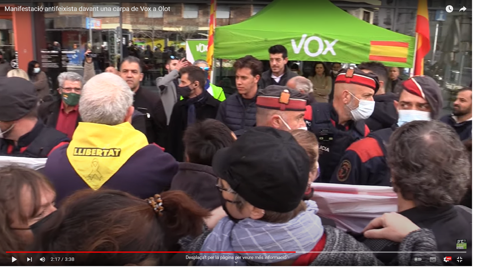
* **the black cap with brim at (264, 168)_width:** 0.7 ft
